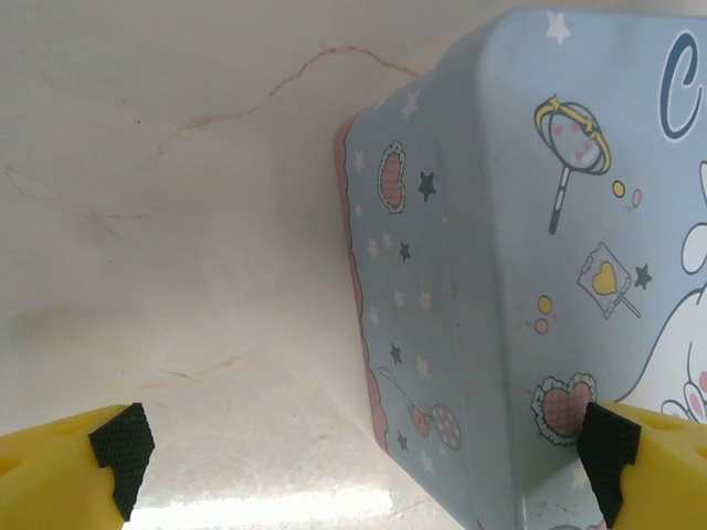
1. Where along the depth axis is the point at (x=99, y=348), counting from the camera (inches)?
Around 4.7 inches.
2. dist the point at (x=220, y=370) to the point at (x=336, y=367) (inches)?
Around 1.5 inches.
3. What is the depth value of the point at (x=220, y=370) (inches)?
Around 5.2 inches.
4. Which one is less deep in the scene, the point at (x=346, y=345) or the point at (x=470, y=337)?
The point at (x=470, y=337).
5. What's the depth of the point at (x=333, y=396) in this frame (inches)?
Around 5.9 inches.
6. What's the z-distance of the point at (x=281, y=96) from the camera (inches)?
Around 5.3 inches.
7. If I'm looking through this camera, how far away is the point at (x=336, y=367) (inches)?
Around 5.9 inches.
